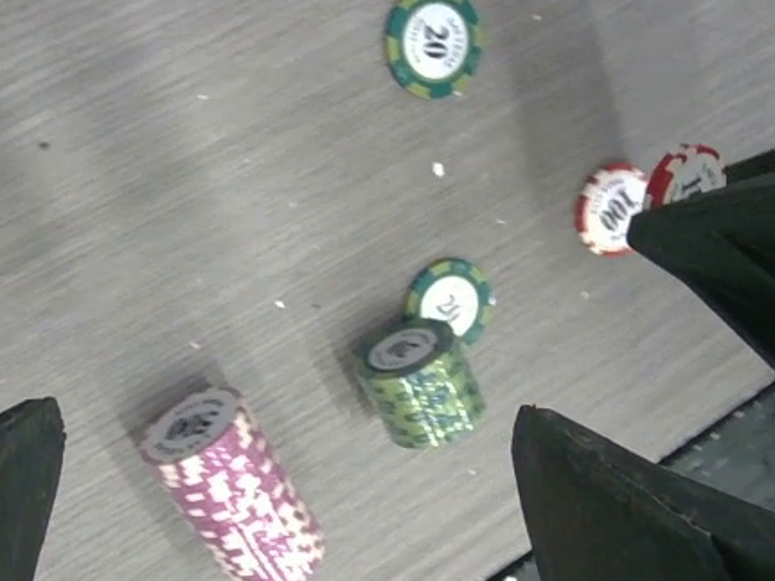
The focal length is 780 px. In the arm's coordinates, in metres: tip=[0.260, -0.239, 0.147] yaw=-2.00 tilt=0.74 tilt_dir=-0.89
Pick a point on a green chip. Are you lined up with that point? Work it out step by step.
Green chip: at (434, 42)
Going straight down, the gripper lands at: (143, 293)
Gap right in the picture: about 0.108 m
Gap up in the picture: about 0.087 m
Picture right, in the arm's axes = (cos(yaw), sin(yaw)) = (cos(-2.00), sin(-2.00)) = (-0.416, -0.909)
Picture up, in the arm's axes = (-sin(yaw), cos(yaw)) = (0.909, -0.416)
Move = gap right * picture right + gap up * picture up = 0.108 * (-0.416, -0.909) + 0.087 * (0.909, -0.416) = (0.034, -0.134) m
Target = tip + move = (0.260, -0.239) + (0.034, -0.134) = (0.294, -0.373) m
Length of the move = sqrt(0.034^2 + (-0.134)^2) = 0.138 m
Lined up (within 0.02 m)? 0.138 >= 0.02, so no
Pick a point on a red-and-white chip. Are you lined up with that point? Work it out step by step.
Red-and-white chip: at (608, 204)
Going straight down, the gripper lands at: (143, 293)
Gap right in the picture: about 0.200 m
Gap up in the picture: about 0.025 m
Picture right, in the arm's axes = (cos(yaw), sin(yaw)) = (cos(-2.00), sin(-2.00)) = (-0.416, -0.909)
Picture up, in the arm's axes = (-sin(yaw), cos(yaw)) = (0.909, -0.416)
Move = gap right * picture right + gap up * picture up = 0.200 * (-0.416, -0.909) + 0.025 * (0.909, -0.416) = (-0.060, -0.192) m
Target = tip + move = (0.260, -0.239) + (-0.060, -0.192) = (0.200, -0.431) m
Length of the move = sqrt((-0.060)^2 + (-0.192)^2) = 0.201 m
Lined up (within 0.02 m)? 0.201 >= 0.02, so no
